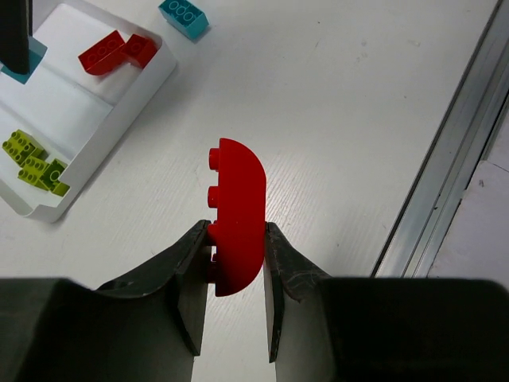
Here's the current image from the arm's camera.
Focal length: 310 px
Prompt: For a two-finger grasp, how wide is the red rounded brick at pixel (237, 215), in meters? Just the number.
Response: 0.019

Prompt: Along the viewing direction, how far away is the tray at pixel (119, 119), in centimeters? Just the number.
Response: 37.0

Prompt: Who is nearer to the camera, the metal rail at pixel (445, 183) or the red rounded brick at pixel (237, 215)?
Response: red rounded brick

